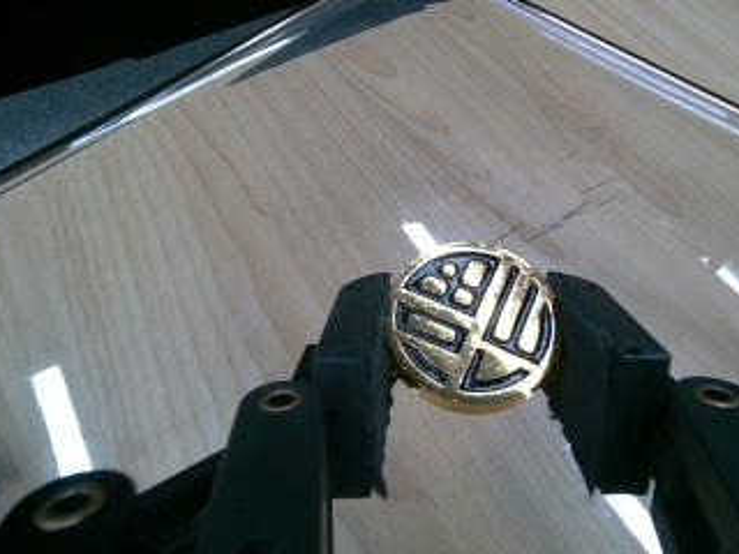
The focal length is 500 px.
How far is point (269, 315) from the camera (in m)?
0.193
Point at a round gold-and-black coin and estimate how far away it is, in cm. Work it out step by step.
Location: (474, 326)
Endpoints: (391, 327), (555, 327)
Apparent size = 555 - 391 = 164 px
True size: about 3.0 cm
Distance = focal length * true size / apparent size = 500 * 3.0 / 164 = 9.1 cm
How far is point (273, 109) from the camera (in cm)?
25.1
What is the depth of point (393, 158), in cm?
23.5
